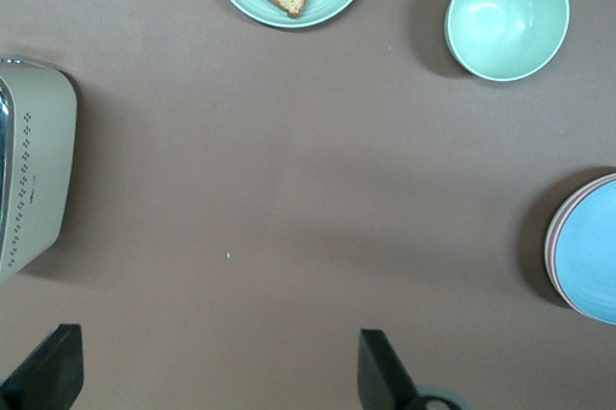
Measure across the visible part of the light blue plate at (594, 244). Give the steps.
Real size ≈ 16.4 cm
Edges: (594, 191), (594, 317)
Apparent size = 317 - 191 = 126 px
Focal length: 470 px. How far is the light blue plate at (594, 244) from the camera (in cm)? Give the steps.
Depth = focal length · real size / apparent size = 470 · 16.4 / 126 = 61.2 cm
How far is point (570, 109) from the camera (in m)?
0.589
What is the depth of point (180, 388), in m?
0.676
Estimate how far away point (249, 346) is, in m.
0.660
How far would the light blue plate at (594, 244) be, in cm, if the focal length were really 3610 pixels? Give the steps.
Depth = focal length · real size / apparent size = 3610 · 16.4 / 126 = 469.9 cm
